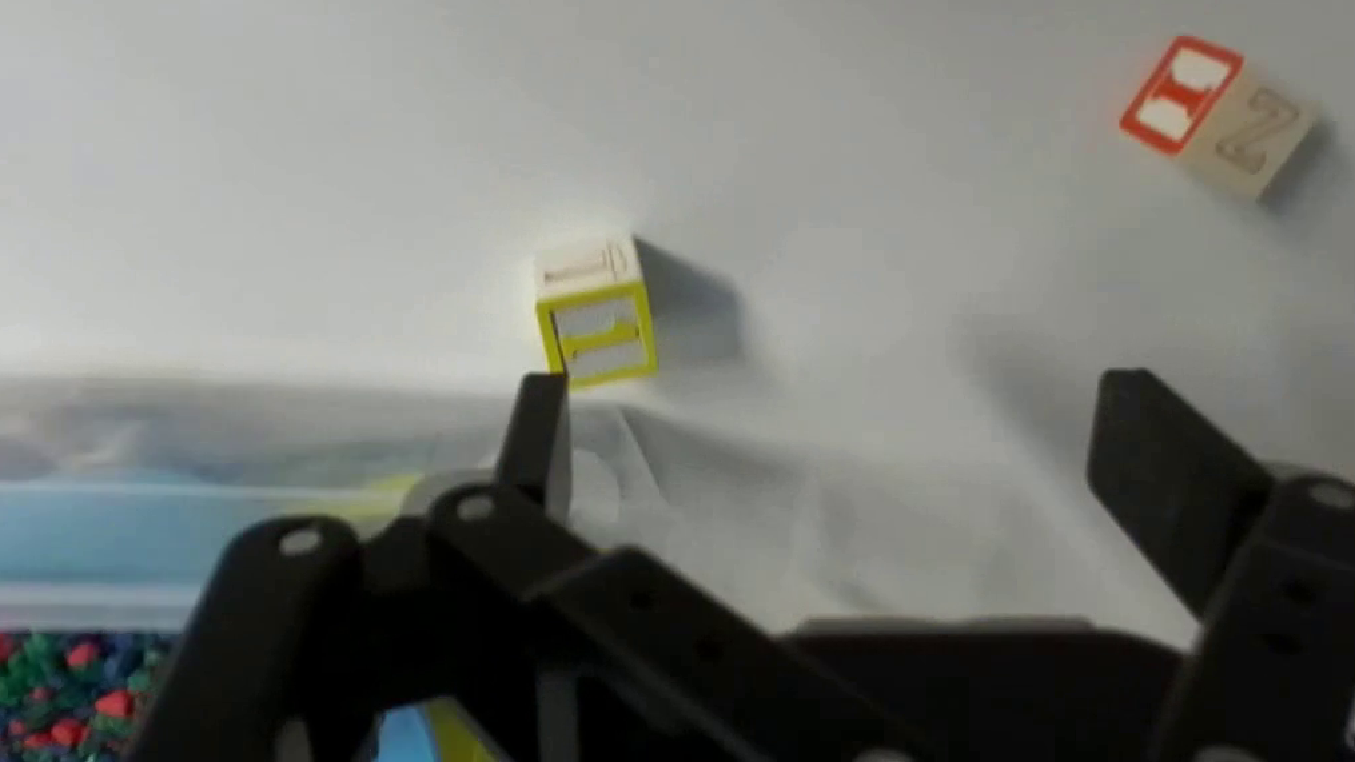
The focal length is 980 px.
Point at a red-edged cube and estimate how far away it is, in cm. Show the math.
Pixel: (1216, 116)
Edges: (1150, 72), (1289, 166)
Span in the image = sqrt((1289 - 1150)^2 + (166 - 72)^2) = 168 px
True span: about 4.5 cm
Depth = focal length * true span / span in the image = 980 * 4.5 / 168 = 26.2 cm
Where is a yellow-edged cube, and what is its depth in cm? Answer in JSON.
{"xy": [598, 312], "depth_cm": 26.3}
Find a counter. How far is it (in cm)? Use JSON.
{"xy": [327, 108], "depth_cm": 26.0}
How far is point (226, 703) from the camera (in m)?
0.084
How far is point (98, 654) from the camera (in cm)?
24.2
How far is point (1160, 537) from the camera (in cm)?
13.9
